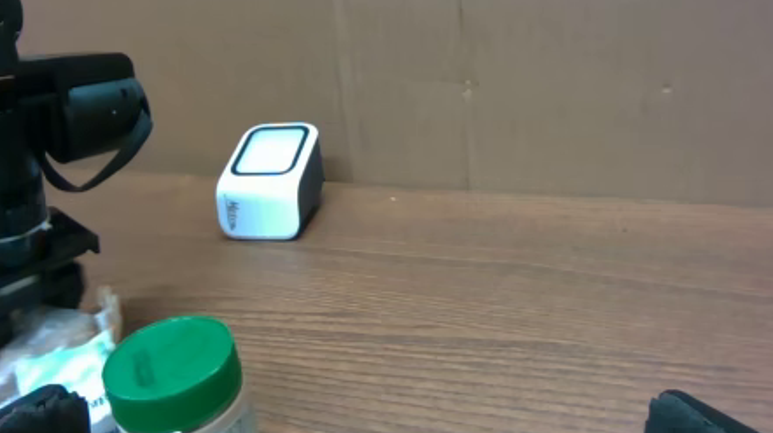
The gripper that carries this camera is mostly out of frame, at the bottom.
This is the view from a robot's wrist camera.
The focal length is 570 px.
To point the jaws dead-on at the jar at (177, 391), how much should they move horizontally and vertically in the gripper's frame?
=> left by 92 mm / down by 114 mm
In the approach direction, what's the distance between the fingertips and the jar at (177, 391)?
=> 129 mm
